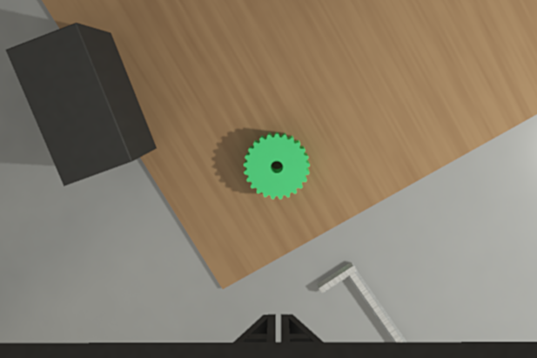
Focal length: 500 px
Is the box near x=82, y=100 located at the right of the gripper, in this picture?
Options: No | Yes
No
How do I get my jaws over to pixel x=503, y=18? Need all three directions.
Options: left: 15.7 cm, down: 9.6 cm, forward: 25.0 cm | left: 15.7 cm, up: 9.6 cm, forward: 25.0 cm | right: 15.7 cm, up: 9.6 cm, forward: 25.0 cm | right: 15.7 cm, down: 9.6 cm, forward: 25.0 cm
right: 15.7 cm, up: 9.6 cm, forward: 25.0 cm
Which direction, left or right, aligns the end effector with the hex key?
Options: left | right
right
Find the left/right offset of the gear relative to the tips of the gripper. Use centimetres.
Right: 0.2 cm.
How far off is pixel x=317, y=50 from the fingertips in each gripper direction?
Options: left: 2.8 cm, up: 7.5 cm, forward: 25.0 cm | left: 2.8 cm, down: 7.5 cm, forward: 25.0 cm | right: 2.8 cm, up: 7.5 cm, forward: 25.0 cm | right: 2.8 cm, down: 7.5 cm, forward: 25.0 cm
right: 2.8 cm, up: 7.5 cm, forward: 25.0 cm
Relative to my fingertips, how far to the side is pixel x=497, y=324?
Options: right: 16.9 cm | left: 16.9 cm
right: 16.9 cm
